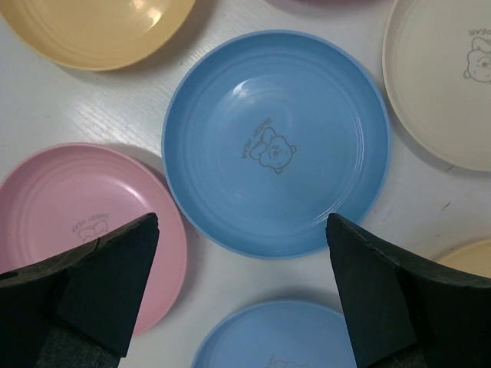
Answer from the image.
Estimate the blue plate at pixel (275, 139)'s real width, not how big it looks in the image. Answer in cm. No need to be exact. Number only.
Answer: 20
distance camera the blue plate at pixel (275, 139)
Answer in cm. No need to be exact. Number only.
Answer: 28
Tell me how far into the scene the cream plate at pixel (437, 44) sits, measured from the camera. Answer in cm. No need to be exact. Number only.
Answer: 26
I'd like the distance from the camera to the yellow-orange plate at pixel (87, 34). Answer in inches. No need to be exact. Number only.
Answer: 11
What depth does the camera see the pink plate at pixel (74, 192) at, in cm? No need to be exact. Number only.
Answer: 30
